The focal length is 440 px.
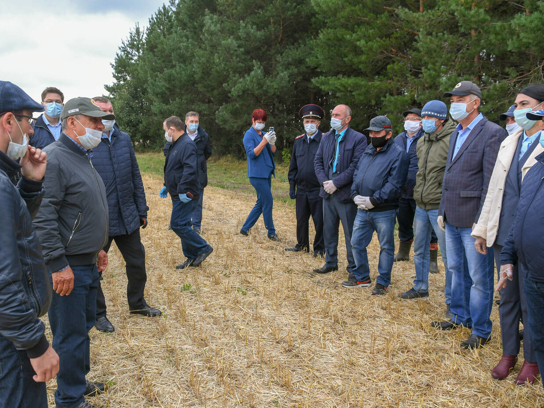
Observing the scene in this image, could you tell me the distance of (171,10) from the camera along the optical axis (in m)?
31.8

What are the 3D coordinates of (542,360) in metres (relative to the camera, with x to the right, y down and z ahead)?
(1.98, 1.15, 3.29)

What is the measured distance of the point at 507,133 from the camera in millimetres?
5177

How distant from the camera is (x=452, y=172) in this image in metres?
4.66

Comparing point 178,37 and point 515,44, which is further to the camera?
point 178,37

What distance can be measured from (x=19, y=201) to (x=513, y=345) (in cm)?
401

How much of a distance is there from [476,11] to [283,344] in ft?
31.5

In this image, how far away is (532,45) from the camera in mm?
9316

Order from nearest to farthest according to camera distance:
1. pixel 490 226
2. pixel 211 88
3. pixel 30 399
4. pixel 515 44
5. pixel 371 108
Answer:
pixel 30 399 < pixel 490 226 < pixel 515 44 < pixel 371 108 < pixel 211 88

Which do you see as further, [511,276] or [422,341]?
[422,341]

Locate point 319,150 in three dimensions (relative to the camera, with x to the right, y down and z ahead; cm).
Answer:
(74, -84, 693)

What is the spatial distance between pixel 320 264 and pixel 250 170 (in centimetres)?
230

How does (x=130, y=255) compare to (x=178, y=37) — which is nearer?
(x=130, y=255)

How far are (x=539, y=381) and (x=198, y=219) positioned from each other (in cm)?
591

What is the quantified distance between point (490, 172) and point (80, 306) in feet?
12.7

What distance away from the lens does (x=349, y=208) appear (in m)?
6.27

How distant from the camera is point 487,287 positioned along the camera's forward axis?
14.3ft

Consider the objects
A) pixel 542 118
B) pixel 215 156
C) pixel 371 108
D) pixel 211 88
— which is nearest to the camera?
pixel 542 118

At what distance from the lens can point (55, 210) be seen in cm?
306

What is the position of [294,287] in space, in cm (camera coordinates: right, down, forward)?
(30, 113, 587)

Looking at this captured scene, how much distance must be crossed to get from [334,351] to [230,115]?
17.0 m

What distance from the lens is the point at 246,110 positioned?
19.9 metres

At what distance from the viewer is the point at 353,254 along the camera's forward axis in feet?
19.9
